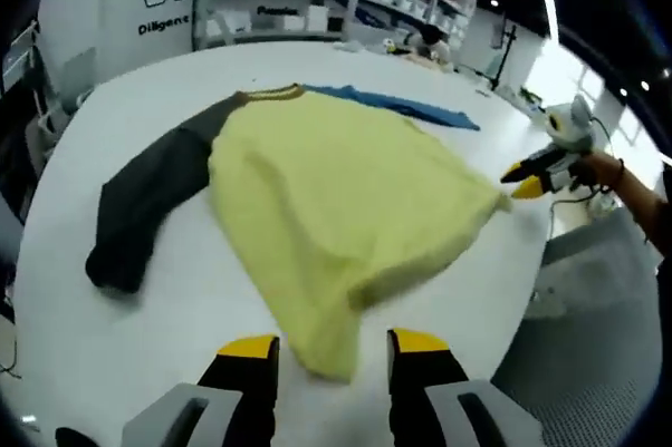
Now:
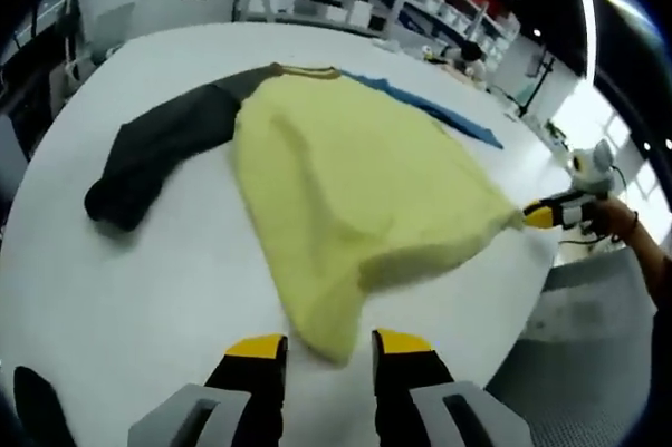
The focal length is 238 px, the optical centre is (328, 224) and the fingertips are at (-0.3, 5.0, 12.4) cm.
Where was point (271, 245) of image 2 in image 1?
[263, 283]
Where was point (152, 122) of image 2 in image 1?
[131, 177]
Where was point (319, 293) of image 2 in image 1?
[315, 320]
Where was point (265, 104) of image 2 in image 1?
[234, 140]
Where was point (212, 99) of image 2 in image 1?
[183, 144]
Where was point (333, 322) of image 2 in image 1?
[332, 345]
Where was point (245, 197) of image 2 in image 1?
[231, 241]
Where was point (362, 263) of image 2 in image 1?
[349, 291]
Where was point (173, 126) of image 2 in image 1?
[150, 180]
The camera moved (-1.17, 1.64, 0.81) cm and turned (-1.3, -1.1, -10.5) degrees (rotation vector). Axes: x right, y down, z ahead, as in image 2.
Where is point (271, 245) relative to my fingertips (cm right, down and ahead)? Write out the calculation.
Same point in image 1: (263, 283)
Lens distortion: too large to triangulate
Depth ≈ 15.4 cm
Right of the camera = (x - centre x) × depth / focal length = (271 - 328) × 15.4 / 238 = -3.7 cm
Down from the camera = (y - centre y) × depth / focal length = (245 - 224) × 15.4 / 238 = 1.4 cm
From the fingertips = (right, down, depth) - fingertips = (-3.7, 1.4, 15.4) - (-0.3, 5.0, 12.4) = (-3.4, -3.6, 3.0) cm
Between the fingers? no
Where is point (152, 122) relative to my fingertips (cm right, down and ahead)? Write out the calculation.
Same point in image 1: (131, 177)
Lens distortion: too large to triangulate
Depth ≈ 18.5 cm
Right of the camera ≈ -18.9 cm
Down from the camera ≈ -11.1 cm
From the fingertips = (right, down, depth) - fingertips = (-18.9, -11.1, 18.5) - (-0.3, 5.0, 12.4) = (-18.6, -16.1, 6.1) cm
Between the fingers? no
